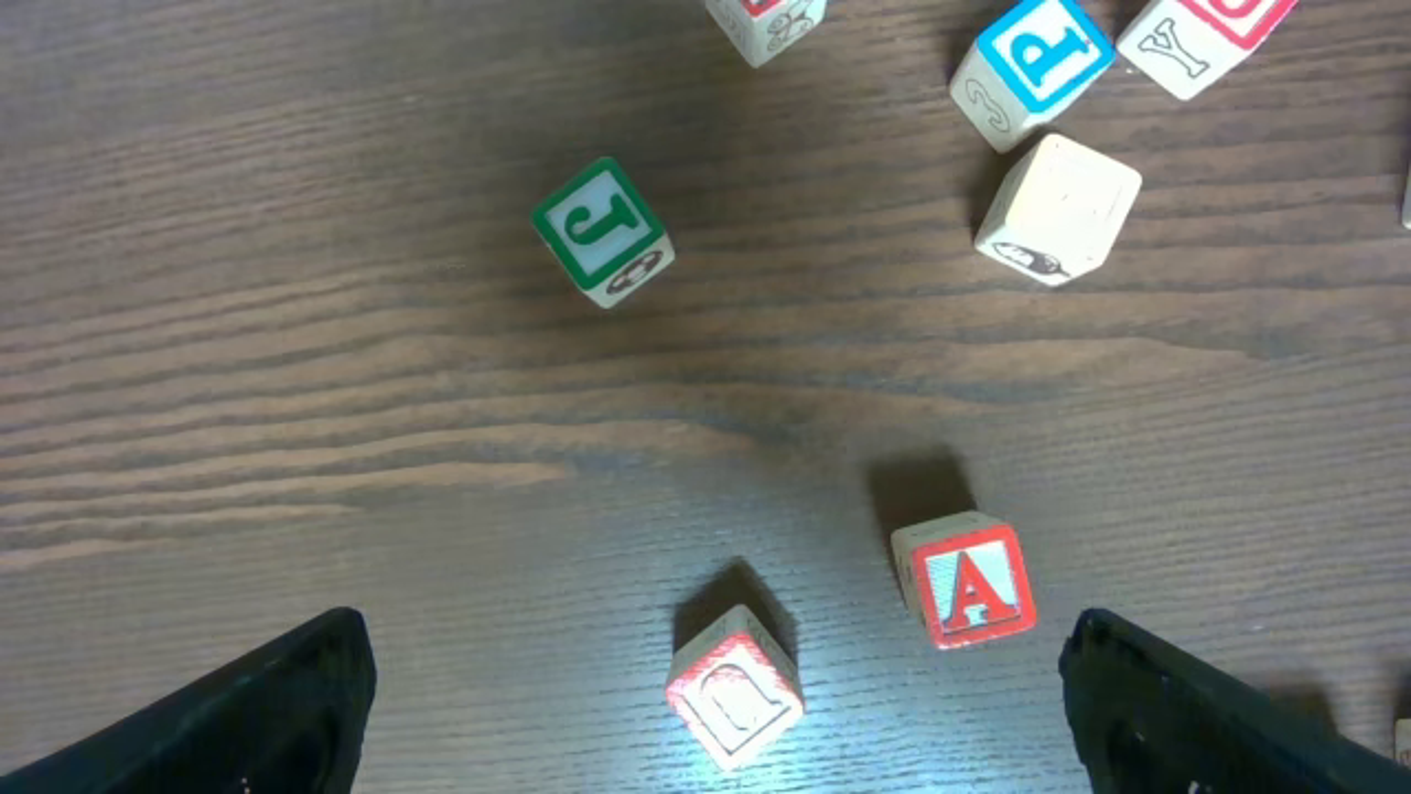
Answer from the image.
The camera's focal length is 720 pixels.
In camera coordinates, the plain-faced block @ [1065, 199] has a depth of 20.0 cm.
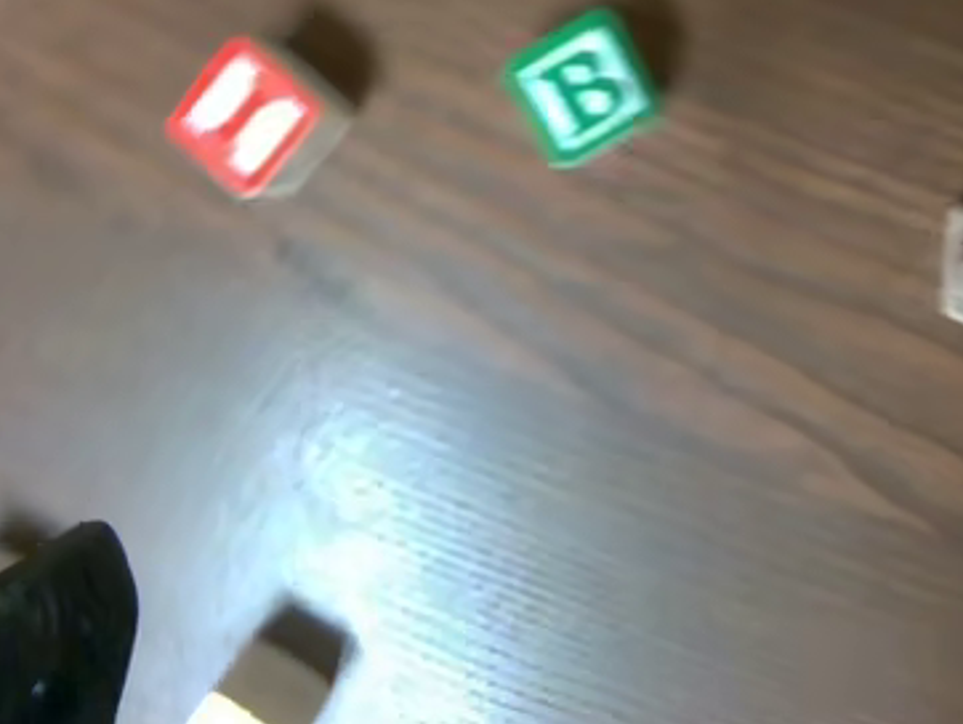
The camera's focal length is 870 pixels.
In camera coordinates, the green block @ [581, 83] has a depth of 20.8 cm.
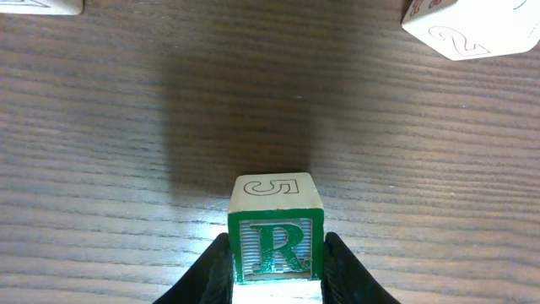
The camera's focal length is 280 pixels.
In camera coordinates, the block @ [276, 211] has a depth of 8.4 cm.
